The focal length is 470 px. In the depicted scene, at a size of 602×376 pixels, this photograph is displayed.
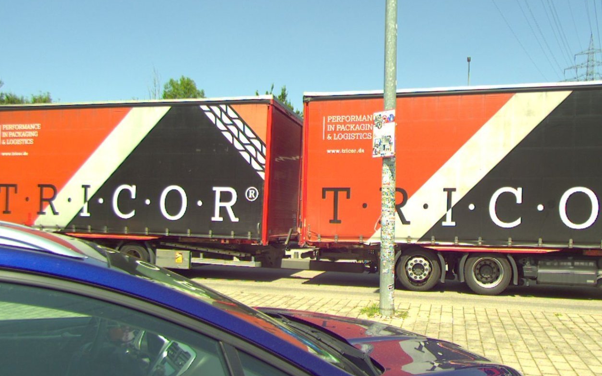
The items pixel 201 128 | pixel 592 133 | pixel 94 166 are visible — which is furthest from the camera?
pixel 94 166

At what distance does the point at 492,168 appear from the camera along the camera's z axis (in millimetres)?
9068

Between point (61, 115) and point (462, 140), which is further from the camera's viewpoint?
point (61, 115)

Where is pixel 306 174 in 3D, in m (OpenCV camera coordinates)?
(0.13, -0.26, 10.11)

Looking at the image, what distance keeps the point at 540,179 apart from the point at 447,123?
206 cm

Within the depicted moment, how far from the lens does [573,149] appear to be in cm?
876

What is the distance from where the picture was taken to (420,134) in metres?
9.50

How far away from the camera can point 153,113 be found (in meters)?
11.3

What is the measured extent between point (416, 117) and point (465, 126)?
97cm

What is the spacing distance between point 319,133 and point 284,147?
809 millimetres

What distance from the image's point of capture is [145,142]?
36.3 ft

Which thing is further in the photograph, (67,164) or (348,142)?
(67,164)

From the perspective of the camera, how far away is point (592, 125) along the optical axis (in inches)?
340

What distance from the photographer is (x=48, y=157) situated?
12.0m

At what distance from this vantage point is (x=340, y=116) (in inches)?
393

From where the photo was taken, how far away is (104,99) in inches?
457

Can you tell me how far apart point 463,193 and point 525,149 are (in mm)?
1416

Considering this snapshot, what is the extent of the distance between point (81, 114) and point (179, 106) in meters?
2.57

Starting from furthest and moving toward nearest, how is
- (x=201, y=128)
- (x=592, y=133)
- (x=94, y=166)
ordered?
(x=94, y=166) → (x=201, y=128) → (x=592, y=133)

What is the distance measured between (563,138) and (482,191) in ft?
5.83

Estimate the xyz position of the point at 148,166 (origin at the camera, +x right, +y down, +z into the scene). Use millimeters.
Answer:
(-3526, -470, 11219)

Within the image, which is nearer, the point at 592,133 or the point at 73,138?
the point at 592,133

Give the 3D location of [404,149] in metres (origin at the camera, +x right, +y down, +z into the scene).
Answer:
(2.11, -0.75, 9.56)
